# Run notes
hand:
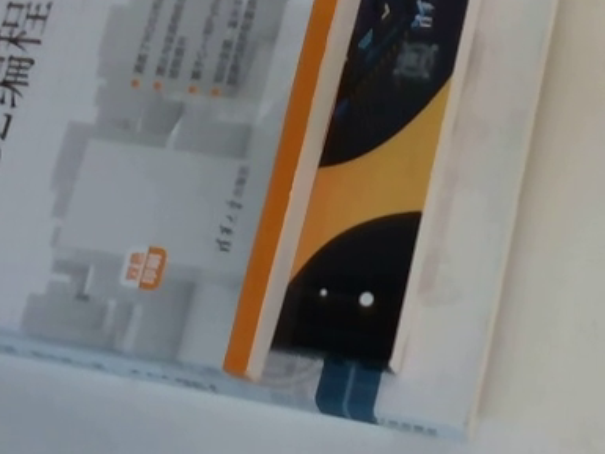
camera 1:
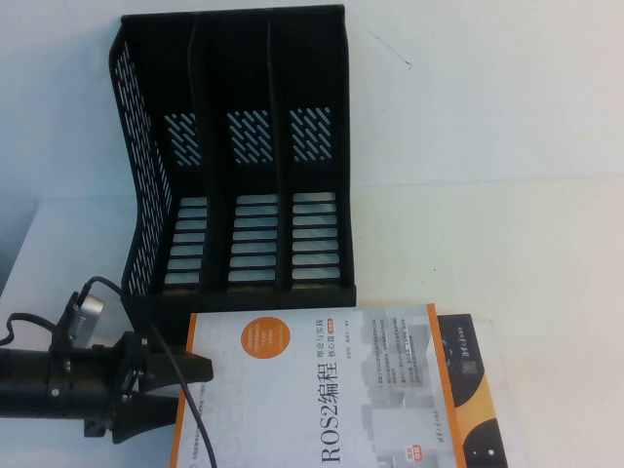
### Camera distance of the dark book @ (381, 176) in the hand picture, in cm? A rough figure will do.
32

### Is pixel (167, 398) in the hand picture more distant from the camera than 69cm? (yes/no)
no

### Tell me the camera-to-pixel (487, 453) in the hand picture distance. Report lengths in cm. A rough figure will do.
32

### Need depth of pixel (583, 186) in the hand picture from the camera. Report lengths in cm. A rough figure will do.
35

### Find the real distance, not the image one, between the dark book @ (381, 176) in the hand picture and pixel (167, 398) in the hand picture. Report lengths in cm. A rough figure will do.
12

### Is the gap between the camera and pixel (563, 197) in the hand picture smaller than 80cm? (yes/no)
yes

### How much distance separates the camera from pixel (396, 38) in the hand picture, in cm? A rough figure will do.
34

